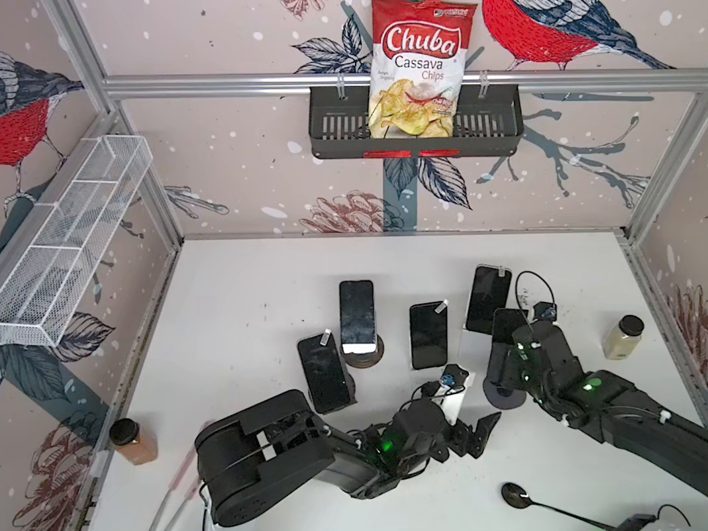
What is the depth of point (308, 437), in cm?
53.2
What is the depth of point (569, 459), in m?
0.881
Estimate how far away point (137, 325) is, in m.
1.113
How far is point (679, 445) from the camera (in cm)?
50.7
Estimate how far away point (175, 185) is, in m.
1.158
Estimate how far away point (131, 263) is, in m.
1.090
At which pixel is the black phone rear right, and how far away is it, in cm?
(484, 304), 97.6 cm
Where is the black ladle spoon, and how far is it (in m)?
(514, 495), 0.810 m
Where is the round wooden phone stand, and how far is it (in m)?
(360, 355), 0.958 m
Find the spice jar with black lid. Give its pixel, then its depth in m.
(624, 337), 0.937 m
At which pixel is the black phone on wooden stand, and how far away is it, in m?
(357, 298), 0.961 m
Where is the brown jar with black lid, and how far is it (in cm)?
(124, 432), 80.3 cm
